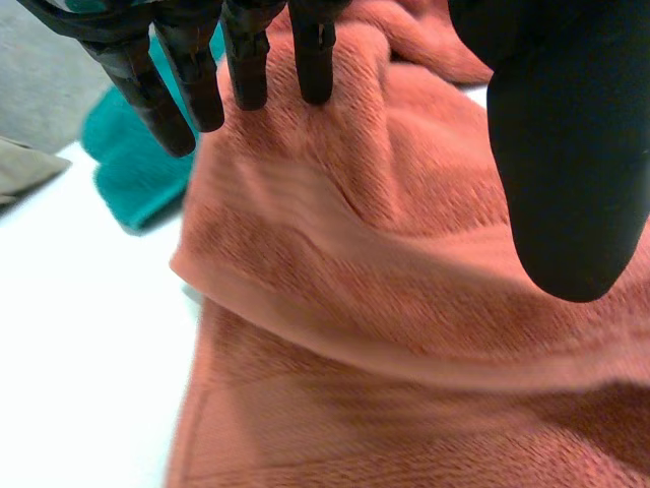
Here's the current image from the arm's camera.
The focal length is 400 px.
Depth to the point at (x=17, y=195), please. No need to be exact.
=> 40 centimetres.
